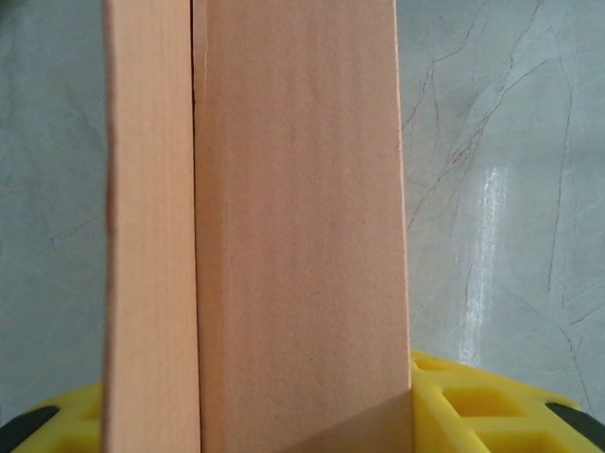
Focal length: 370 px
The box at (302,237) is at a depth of 70 millimetres.
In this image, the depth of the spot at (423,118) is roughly 178 millimetres.
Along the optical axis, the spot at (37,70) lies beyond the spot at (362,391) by 110 millimetres.
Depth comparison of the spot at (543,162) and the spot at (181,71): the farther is the spot at (543,162).
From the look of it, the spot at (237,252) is 69 millimetres from the camera.
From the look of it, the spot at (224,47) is 72 millimetres from the camera.
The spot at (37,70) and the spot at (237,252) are 179 millimetres apart.
